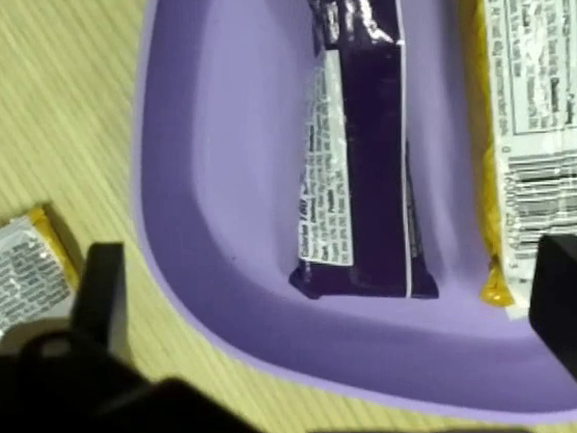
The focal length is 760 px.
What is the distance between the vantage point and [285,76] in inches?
9.81

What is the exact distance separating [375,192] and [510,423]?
3.42 inches

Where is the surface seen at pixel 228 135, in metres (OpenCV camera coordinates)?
(-0.021, -0.028, 0.256)

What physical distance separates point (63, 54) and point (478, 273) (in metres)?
0.160

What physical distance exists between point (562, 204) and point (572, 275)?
0.283ft

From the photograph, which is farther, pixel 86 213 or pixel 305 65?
pixel 86 213

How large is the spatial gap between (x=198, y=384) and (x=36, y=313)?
0.069 metres

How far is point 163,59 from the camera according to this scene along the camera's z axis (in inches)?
8.92

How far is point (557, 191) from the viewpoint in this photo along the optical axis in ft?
0.745

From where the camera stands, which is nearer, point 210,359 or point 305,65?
point 305,65

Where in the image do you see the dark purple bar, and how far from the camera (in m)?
(363, 117), 0.215 m

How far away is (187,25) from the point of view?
0.234 meters

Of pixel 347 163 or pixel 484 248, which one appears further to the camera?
pixel 484 248

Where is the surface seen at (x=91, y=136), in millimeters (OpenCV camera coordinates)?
(-69, -28, 259)

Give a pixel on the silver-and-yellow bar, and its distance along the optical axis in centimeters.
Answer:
(554, 87), 21.7 centimeters

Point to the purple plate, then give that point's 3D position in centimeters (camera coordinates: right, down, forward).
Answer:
(234, 180), at (-1.9, -1.3, 26.1)

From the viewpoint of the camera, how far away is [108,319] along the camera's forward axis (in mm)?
121

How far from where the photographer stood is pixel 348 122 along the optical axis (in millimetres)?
215

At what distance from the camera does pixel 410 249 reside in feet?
0.795

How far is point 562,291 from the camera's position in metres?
0.151
